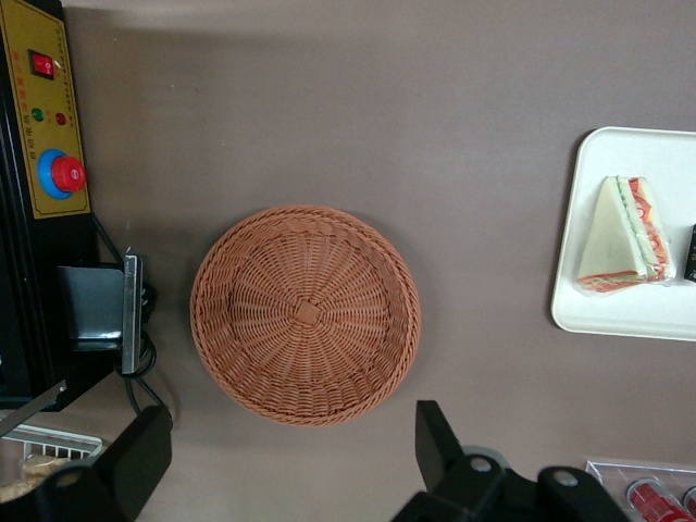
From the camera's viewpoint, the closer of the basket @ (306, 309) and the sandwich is the sandwich.
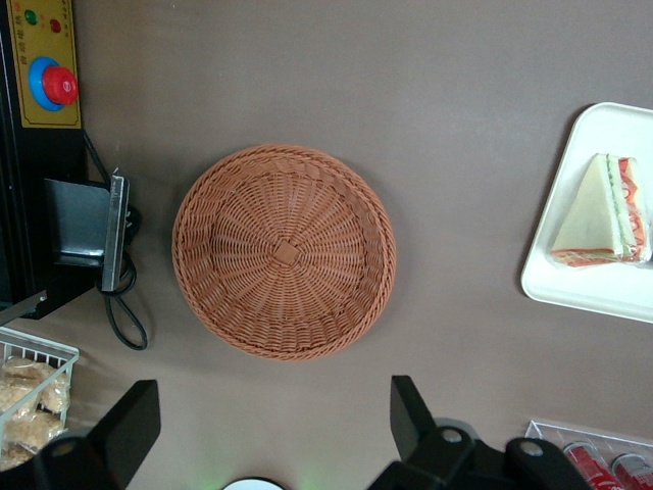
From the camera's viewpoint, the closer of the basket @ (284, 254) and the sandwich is the sandwich.
